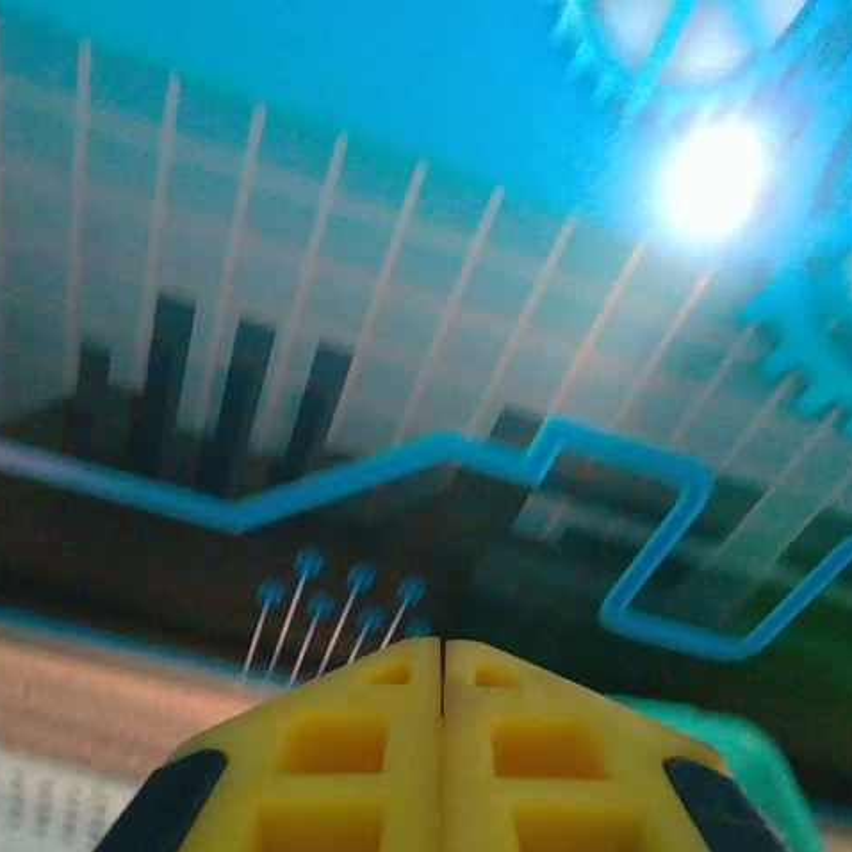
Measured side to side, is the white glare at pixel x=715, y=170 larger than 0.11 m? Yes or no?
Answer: No
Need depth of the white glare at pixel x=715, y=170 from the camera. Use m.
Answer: 0.313 m
